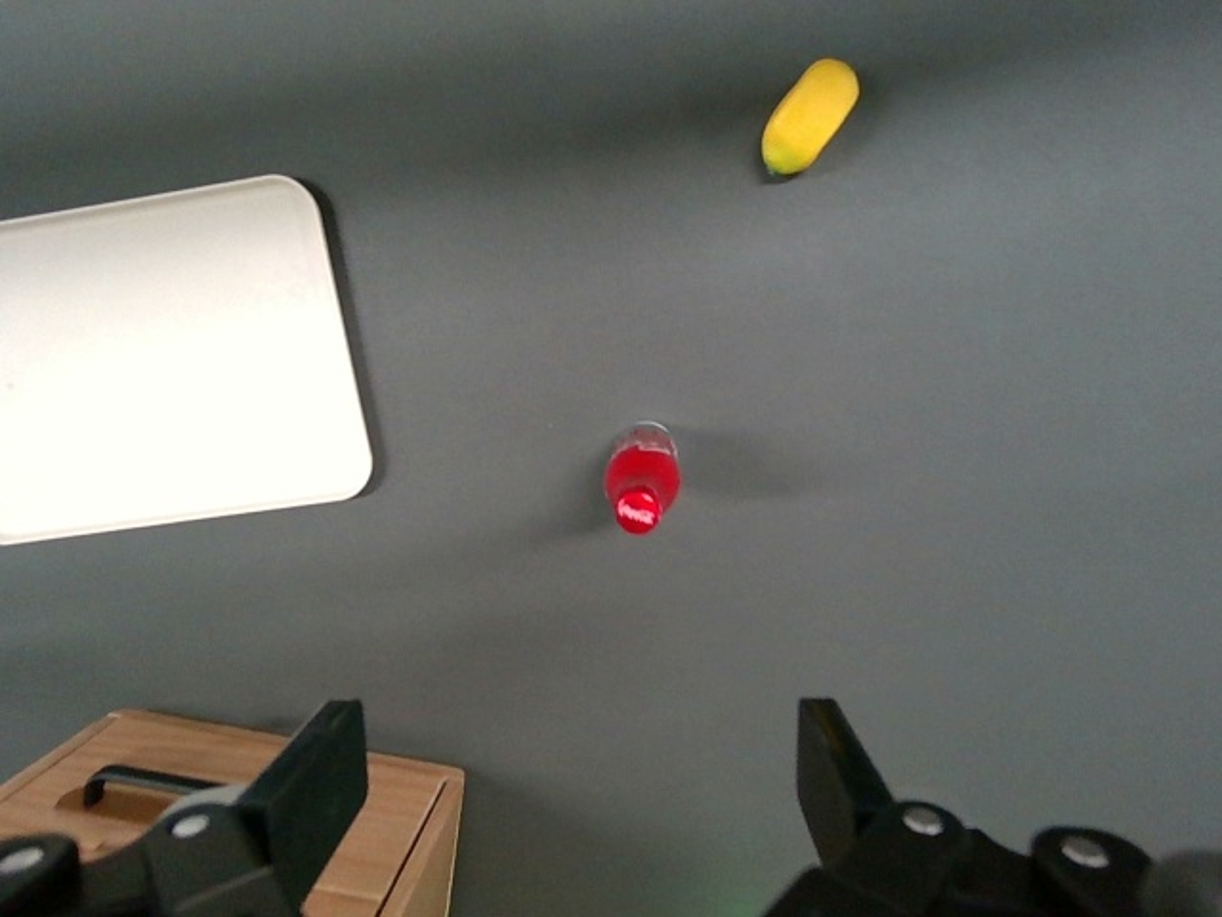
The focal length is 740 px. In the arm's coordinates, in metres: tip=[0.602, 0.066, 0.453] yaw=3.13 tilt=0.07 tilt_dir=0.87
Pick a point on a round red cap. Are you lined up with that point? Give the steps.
Round red cap: at (638, 511)
Where the gripper would land: (633, 436)
Offset right in the image ≈ 0.006 m
Offset up in the image ≈ -0.027 m
Image right, in the arm's axes = (cos(yaw), sin(yaw)) = (cos(3.13), sin(3.13)) = (-1.000, 0.012)
Image up, in the arm's axes = (-sin(yaw), cos(yaw)) = (-0.012, -1.000)
Move = offset right · image right + offset up · image up = 0.006 · (-1.000, 0.012) + (-0.027) · (-0.012, -1.000) = (-0.006, 0.027) m
Target = tip + move = (0.602, 0.066) + (-0.006, 0.027) = (0.596, 0.093) m
Length of the move = √((-0.006)² + 0.027²) = 0.028 m
Lined up (within 0.02 m)? 0.028 ≥ 0.02, so no
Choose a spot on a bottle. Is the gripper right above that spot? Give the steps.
Bottle: at (642, 469)
Where the gripper would land: (633, 436)
Offset right in the image ≈ 0.008 m
Offset up in the image ≈ -0.013 m
Image right, in the arm's axes = (cos(yaw), sin(yaw)) = (cos(3.13), sin(3.13)) = (-1.000, 0.012)
Image up, in the arm's axes = (-sin(yaw), cos(yaw)) = (-0.012, -1.000)
Move = offset right · image right + offset up · image up = 0.008 · (-1.000, 0.012) + (-0.013) · (-0.012, -1.000) = (-0.008, 0.013) m
Target = tip + move = (0.602, 0.066) + (-0.008, 0.013) = (0.594, 0.079) m
Length of the move = √((-0.008)² + 0.013²) = 0.015 m
Lined up (within 0.02 m)? 0.015 < 0.02, so yes
